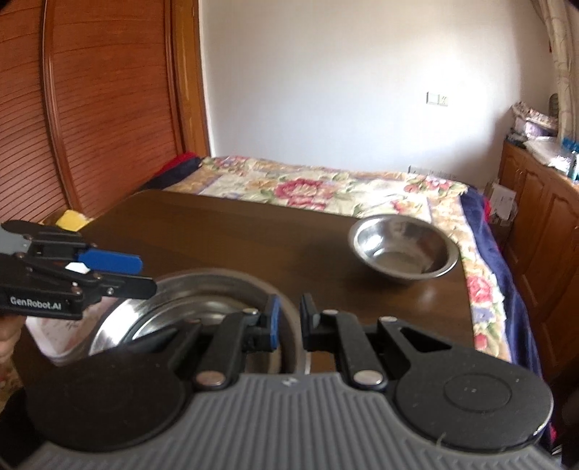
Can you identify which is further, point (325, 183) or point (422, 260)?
point (325, 183)

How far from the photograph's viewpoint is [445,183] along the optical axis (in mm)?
1125

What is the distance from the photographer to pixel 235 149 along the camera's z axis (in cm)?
231.4

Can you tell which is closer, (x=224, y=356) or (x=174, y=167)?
(x=224, y=356)

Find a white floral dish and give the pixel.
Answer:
(47, 332)

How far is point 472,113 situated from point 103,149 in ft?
7.273

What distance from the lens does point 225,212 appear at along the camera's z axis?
454mm

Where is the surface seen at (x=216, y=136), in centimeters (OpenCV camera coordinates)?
(-69.6, -95.8, 229.3)

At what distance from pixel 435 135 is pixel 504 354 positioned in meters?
1.700

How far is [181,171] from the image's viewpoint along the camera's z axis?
1.236 metres

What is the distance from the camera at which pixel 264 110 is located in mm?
2022

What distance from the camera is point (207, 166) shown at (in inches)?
53.51

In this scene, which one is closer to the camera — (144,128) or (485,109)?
(144,128)

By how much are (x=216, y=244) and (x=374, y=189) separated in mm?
931

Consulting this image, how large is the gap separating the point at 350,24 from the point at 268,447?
7.031 feet

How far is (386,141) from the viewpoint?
5.995 ft

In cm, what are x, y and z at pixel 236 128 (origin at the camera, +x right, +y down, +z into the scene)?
(-48.7, -97.8, 219.3)

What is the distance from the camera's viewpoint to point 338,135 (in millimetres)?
1937
